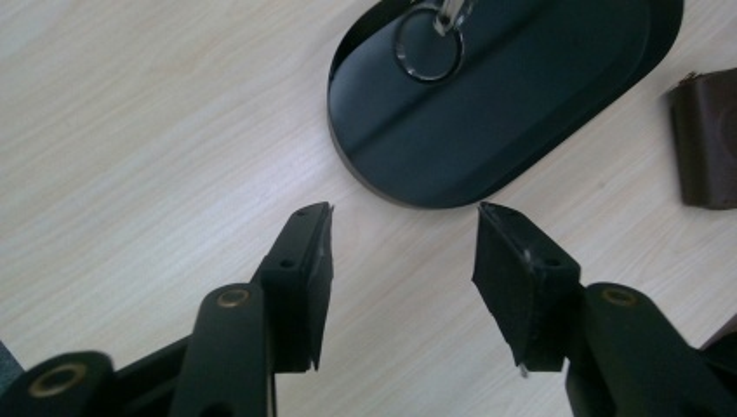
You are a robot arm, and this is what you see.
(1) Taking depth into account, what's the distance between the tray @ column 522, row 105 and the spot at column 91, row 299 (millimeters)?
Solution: 341
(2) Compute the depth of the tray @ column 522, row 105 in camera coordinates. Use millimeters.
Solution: 293
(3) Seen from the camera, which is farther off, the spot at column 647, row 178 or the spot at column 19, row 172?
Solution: spot at column 647, row 178
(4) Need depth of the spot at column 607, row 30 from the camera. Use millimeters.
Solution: 303
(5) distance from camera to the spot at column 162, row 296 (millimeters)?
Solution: 258
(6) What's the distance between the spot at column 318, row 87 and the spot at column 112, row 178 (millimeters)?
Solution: 157
